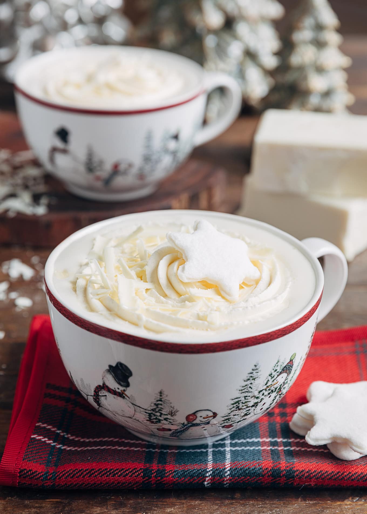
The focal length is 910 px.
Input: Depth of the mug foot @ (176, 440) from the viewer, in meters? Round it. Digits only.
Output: 0.39
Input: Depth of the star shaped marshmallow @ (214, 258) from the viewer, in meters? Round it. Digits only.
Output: 0.37
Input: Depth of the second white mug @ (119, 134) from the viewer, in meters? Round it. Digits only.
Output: 0.57
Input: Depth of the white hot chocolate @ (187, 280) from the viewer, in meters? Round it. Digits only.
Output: 0.37
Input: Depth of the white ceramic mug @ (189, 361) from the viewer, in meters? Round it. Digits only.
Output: 0.35
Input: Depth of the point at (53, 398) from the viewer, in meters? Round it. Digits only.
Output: 0.42
